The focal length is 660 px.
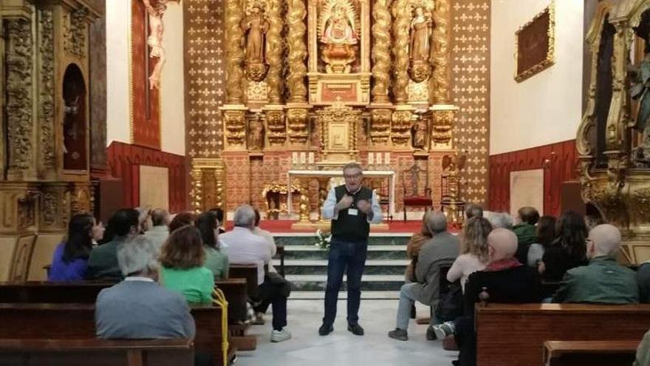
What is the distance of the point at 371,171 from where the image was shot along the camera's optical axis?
12.7 meters

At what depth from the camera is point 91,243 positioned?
548 centimetres

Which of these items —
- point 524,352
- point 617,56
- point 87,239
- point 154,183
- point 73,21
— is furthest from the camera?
point 154,183

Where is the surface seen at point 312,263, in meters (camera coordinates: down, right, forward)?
(1.14, -0.17, 9.41)

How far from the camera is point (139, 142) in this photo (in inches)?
508

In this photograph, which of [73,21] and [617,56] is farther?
[73,21]

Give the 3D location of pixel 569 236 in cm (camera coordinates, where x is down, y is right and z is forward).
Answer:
(41, 185, 499)

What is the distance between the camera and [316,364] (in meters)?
5.29

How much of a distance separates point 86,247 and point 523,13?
1150cm

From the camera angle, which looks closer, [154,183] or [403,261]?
[403,261]

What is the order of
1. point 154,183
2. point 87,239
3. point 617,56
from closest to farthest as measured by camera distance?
point 87,239, point 617,56, point 154,183

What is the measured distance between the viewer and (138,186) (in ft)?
41.8

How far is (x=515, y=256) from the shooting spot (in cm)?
555

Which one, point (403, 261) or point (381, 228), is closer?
point (403, 261)

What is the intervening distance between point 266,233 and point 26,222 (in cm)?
295

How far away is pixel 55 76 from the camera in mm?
7941

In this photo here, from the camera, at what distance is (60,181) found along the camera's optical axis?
7.98 meters

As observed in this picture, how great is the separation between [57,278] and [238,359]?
1590 mm

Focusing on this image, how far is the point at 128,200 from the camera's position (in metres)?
12.0

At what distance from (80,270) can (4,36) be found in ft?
12.6

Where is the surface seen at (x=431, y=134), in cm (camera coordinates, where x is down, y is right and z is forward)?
(-112, 250, 1549)

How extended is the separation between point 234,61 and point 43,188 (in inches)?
327

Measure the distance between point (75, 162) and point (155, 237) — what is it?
350 centimetres
